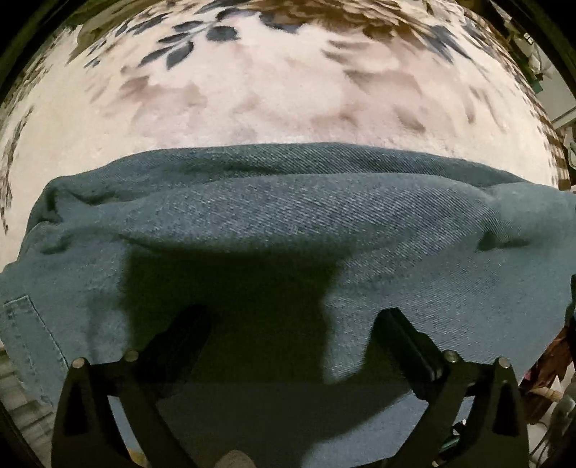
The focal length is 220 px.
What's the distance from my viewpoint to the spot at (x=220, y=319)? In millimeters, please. Estimated at 95 mm.
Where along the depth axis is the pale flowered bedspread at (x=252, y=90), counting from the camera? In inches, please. Looks like 4.1 in.
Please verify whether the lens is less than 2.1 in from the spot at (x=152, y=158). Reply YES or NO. NO.
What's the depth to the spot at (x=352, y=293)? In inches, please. Estimated at 3.8 in.
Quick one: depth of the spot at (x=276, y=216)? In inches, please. It's roughly 3.1 in from the lens.
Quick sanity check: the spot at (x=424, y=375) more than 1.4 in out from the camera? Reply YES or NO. YES.
